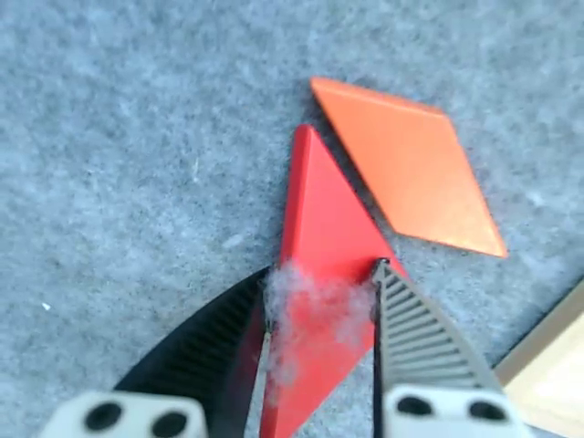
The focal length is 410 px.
camera depth of the orange parallelogram near [406, 168] (inches): 4.2
the surface at [27, 147] camera depth (inches): 4.2
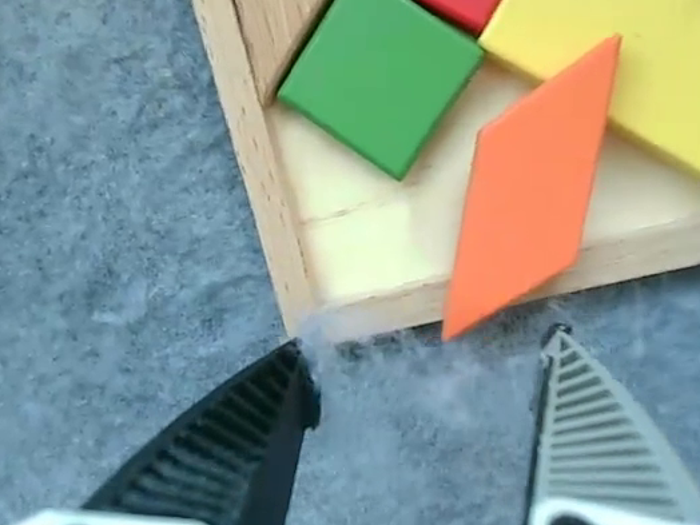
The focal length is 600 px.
camera depth of the square wooden tray near [243, 158] (inches): 5.7
the surface at [282, 146] camera depth (inches): 5.8
